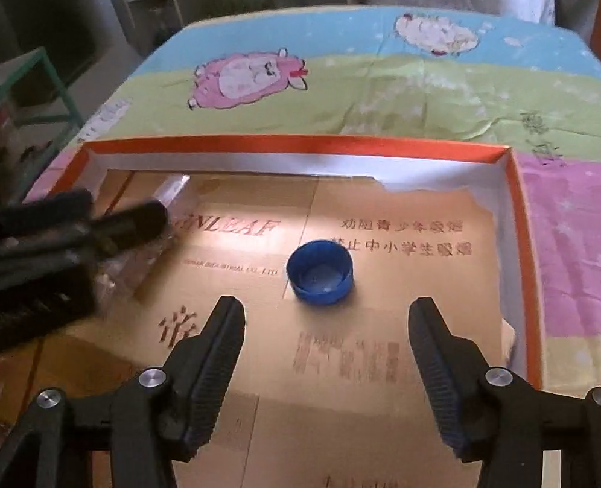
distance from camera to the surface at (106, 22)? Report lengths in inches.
82
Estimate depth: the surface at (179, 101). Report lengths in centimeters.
32
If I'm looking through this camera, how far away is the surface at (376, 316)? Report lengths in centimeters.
17
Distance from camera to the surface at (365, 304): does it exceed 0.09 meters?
Yes.
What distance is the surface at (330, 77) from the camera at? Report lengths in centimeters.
29
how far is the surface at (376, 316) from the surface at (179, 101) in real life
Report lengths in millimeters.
272
